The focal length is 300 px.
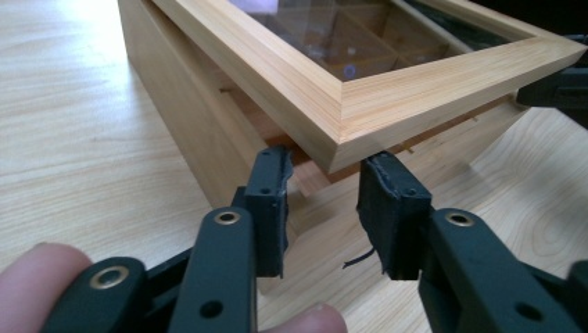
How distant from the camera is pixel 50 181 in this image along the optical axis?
0.573ft

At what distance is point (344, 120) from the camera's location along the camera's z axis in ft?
0.266

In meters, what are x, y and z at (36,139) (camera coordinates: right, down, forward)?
(-0.163, -0.017, 0.189)

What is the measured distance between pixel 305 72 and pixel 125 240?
0.456 ft

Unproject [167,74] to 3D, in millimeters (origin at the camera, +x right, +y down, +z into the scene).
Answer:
(-75, -55, 179)

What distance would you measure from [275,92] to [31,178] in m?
0.172

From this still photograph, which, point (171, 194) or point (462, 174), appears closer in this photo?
point (171, 194)

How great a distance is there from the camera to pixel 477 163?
0.975 ft

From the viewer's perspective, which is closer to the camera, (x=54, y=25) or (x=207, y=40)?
(x=207, y=40)

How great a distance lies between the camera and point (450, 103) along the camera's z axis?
102 millimetres

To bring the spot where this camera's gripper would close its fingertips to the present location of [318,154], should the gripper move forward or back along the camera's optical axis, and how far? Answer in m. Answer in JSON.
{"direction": "back", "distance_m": 0.029}

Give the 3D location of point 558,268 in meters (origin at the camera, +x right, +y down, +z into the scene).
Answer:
(0.210, 0.081, 0.236)

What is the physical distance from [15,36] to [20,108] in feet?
0.291

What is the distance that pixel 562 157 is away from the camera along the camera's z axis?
35.2 cm

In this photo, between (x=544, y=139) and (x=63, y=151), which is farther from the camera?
(x=544, y=139)

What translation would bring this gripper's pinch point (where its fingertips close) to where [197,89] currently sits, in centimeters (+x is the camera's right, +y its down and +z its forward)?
(-5.4, -4.1, 2.4)

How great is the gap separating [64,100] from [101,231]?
113mm

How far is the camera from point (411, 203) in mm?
71

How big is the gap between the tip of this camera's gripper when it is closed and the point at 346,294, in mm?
98

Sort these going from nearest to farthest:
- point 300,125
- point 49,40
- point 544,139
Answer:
1. point 300,125
2. point 49,40
3. point 544,139

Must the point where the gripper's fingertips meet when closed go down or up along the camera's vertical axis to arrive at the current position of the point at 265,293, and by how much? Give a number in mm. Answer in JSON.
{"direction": "down", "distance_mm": 64}

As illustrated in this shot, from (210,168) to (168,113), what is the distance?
0.220 feet

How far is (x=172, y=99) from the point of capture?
18.5 centimetres

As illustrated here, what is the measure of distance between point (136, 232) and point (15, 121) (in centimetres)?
11.5

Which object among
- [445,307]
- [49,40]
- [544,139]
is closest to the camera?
[445,307]

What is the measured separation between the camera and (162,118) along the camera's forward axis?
223 millimetres

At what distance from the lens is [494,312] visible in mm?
45
